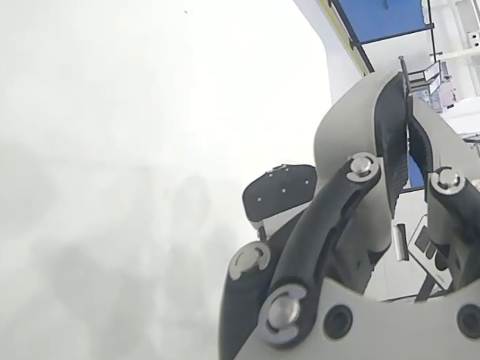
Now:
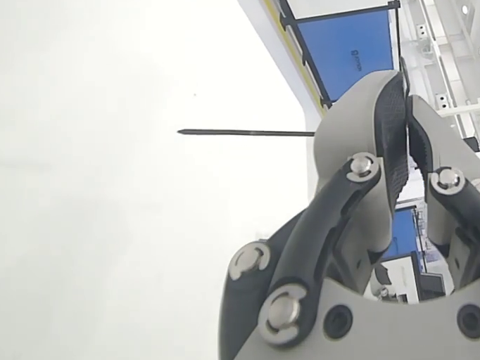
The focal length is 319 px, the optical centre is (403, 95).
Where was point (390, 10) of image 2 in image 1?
out of view
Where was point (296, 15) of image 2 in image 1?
out of view
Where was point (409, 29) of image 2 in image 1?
out of view
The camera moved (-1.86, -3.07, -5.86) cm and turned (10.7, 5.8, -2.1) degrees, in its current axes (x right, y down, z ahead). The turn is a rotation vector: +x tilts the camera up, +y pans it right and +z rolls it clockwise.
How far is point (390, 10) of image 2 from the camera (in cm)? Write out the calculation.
Same point in image 1: out of view, so can't triangulate
Depth ≈ 290.2 cm
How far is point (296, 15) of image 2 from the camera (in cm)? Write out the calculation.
Same point in image 1: out of view, so can't triangulate
Depth ≈ 263.4 cm
